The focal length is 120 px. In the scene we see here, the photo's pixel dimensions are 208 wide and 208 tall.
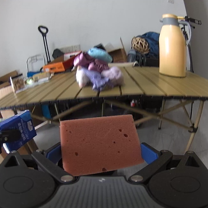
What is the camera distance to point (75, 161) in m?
0.108

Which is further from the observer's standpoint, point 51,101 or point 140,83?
point 140,83

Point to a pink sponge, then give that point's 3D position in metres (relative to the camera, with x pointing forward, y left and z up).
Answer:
(100,144), at (0.122, 0.003, -0.043)

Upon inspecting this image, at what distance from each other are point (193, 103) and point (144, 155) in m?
1.603

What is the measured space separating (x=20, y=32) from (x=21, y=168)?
187.2 cm

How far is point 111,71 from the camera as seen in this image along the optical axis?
0.343 metres

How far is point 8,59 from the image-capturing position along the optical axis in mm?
1266

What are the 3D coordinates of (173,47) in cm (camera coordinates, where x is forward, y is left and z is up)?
(41.9, -30.6, 25.6)

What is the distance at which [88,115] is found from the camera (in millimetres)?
1229

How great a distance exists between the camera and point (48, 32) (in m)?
1.162

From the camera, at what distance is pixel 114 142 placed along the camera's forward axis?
0.128m

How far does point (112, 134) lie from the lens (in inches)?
5.15

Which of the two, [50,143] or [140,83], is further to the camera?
[50,143]

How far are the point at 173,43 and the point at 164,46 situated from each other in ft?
0.152

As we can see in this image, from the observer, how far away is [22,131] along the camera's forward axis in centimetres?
17.1

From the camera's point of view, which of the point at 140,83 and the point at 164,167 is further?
the point at 140,83

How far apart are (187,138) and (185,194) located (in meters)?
0.971

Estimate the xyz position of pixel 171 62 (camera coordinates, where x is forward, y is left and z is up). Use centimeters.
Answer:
(45.2, -30.2, 19.5)
